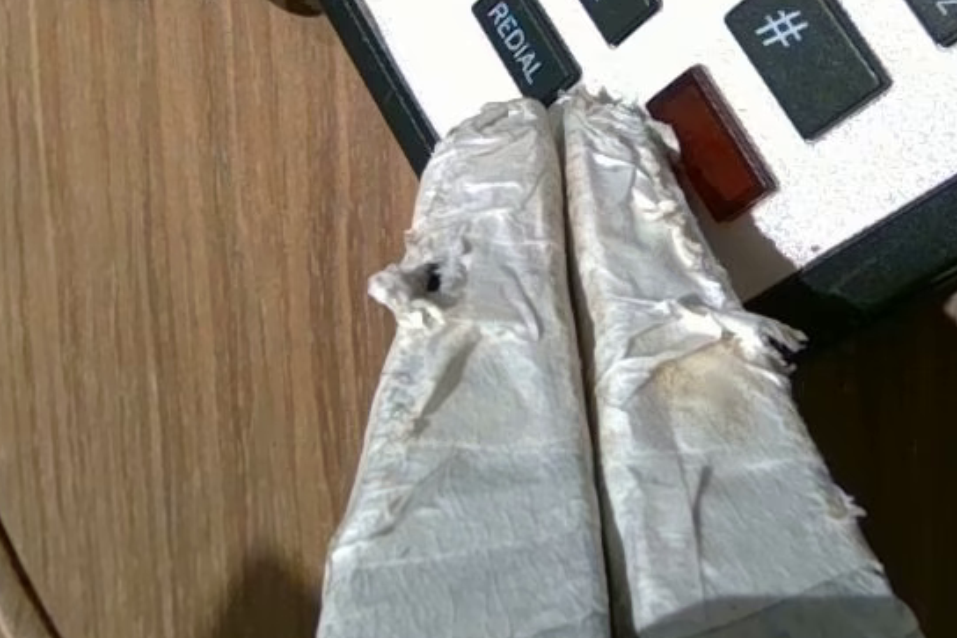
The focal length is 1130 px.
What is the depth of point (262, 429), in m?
0.210
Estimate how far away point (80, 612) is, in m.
0.240
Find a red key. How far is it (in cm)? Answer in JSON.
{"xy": [711, 141], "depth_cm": 11.4}
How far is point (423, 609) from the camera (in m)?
0.071
